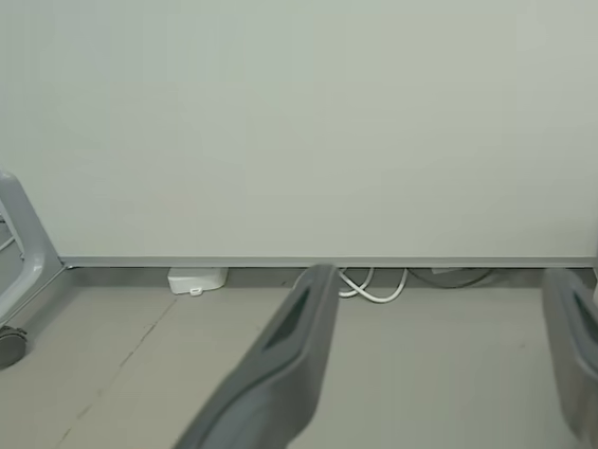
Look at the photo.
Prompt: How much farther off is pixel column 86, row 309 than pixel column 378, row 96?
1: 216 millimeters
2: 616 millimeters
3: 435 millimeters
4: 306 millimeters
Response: 4

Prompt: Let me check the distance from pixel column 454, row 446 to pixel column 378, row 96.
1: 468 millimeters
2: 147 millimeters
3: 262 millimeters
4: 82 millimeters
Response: 1

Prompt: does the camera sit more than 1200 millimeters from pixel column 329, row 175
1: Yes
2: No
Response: 2

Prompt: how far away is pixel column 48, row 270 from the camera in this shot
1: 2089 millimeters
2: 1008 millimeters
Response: 2

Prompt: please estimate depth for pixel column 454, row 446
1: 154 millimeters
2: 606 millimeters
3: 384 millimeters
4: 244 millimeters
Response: 2

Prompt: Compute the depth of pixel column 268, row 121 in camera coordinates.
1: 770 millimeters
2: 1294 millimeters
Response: 1

